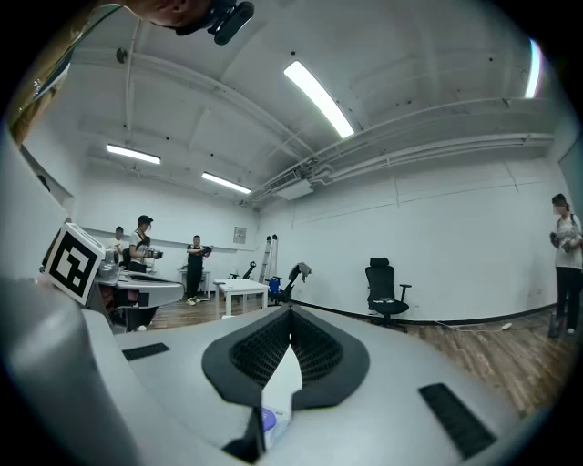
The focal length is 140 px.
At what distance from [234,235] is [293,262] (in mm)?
2196

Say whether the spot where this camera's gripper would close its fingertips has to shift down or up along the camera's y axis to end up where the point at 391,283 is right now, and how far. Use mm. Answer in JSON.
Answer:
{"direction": "down", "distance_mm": 750}

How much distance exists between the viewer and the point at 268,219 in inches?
187.12

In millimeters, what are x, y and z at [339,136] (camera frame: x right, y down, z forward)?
(1004, -2100, 2385)

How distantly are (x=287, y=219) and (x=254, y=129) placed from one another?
2.577 metres

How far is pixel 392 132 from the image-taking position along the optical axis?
5.796 ft

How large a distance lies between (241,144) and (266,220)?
270.9cm

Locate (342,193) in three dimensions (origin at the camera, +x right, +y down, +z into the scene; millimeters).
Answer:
(1199, -1020, 3027)

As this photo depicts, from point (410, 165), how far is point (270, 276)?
4418mm

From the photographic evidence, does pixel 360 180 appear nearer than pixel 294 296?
Yes

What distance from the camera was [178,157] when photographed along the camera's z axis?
8.094ft

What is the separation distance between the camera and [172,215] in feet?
9.957

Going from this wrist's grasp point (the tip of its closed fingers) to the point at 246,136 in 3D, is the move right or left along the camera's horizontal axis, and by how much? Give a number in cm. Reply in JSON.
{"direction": "left", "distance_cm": 88.5}

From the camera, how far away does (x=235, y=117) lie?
1740mm

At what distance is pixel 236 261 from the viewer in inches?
170.04

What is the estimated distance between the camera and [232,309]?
2727 mm

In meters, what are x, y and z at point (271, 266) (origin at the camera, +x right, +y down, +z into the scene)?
(-0.603, 0.890, 4.034)

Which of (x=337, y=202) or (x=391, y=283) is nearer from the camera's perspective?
(x=391, y=283)

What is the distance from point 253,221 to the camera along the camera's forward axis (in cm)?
494.4

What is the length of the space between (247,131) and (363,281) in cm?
366.8

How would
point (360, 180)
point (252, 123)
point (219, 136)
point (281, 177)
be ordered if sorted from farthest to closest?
point (281, 177)
point (360, 180)
point (219, 136)
point (252, 123)

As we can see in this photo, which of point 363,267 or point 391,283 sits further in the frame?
point 363,267

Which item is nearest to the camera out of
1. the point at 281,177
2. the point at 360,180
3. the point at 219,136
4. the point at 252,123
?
the point at 252,123

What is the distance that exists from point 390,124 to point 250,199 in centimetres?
423.9

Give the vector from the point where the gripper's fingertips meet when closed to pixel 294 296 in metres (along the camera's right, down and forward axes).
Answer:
(0.103, 1.524, 3.340)

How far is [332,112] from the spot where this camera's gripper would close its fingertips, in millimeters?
2042

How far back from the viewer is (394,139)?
6.690 ft
